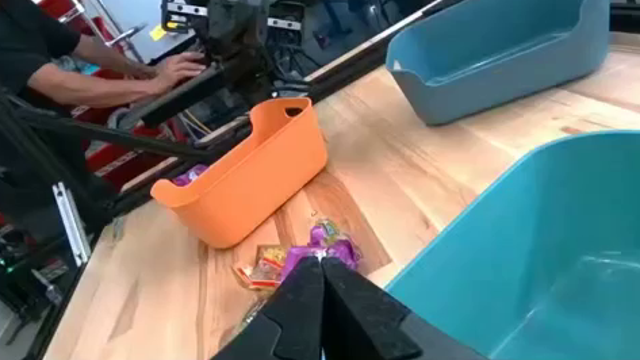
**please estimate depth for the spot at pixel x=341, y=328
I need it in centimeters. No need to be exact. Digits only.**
8

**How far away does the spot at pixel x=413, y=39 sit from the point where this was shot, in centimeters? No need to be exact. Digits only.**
55

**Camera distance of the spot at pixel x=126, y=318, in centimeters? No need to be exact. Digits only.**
47

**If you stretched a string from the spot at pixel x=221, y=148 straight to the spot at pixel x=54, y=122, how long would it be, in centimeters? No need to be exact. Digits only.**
27

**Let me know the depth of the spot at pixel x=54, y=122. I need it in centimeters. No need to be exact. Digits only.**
68

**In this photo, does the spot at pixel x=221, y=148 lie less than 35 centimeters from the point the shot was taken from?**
no

